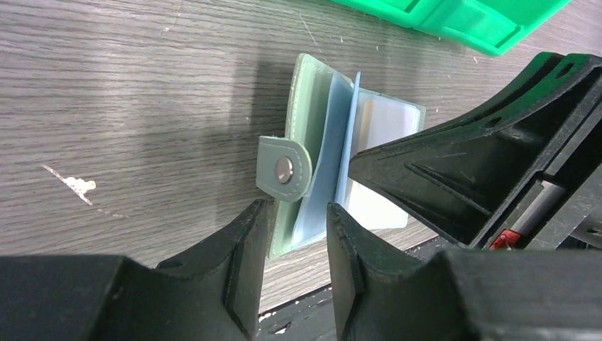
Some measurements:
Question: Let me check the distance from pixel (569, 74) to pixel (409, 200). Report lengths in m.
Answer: 0.090m.

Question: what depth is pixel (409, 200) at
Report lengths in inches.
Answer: 7.0in.

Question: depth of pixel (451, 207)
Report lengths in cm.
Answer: 16.6cm.

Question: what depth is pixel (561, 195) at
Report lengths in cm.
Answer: 13.4cm.

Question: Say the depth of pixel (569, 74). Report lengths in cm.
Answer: 12.3cm.

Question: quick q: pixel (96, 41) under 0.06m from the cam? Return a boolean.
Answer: False

